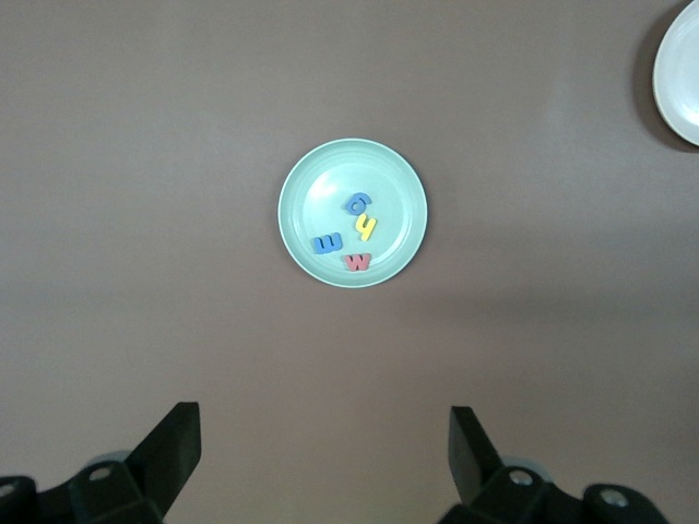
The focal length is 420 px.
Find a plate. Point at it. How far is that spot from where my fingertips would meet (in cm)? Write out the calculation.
Where the fingertips would meet: at (326, 426), depth ≈ 16.4 cm
Plate: at (353, 202), depth ≈ 57.6 cm
Forward = object depth − fingertip depth = 57.6 − 16.4 = 41.2 cm
Right of the fingertips ≈ 1.1 cm
Down from the fingertips ≈ -15.0 cm
Total distance = √(forward² + right² + down²) = √(41.2² + 1.1² + (-15.0)²) = 43.9 cm
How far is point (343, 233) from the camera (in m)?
0.592
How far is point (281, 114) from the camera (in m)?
0.572
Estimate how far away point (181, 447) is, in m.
0.135
